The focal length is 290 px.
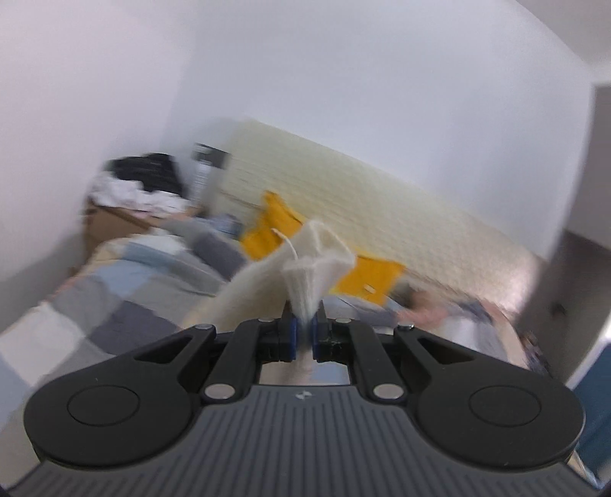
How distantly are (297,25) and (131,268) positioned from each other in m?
1.306

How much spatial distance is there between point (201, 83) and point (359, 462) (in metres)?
1.570

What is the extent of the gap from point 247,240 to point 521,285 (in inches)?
56.73

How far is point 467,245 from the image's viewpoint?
1232mm

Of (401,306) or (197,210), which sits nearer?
(401,306)

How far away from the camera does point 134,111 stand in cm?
104.2

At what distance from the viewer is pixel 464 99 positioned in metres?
1.173

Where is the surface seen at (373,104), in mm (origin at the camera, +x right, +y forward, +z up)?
(314, 1226, 637)

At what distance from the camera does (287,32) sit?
1.148 meters

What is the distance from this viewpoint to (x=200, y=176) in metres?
1.286

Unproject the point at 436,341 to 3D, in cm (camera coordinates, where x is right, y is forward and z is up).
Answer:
(4.2, 8.1, -3.3)

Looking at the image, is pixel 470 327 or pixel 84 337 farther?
pixel 470 327

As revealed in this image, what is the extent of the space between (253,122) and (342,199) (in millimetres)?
532

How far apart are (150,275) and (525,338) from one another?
1960 millimetres

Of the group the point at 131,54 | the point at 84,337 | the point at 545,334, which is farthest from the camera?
the point at 545,334

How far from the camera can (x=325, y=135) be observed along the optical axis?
1.275m

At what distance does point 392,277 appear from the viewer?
3.711 ft

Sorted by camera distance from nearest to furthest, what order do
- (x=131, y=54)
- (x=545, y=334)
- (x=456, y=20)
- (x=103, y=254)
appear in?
1. (x=103, y=254)
2. (x=131, y=54)
3. (x=456, y=20)
4. (x=545, y=334)

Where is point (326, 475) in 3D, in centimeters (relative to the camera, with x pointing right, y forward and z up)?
(0.3, 3.4, -3.8)

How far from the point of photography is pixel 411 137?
4.089 feet

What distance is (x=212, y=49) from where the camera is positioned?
1.186 meters

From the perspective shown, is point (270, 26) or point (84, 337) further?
point (270, 26)

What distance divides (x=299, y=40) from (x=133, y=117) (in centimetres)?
87.0
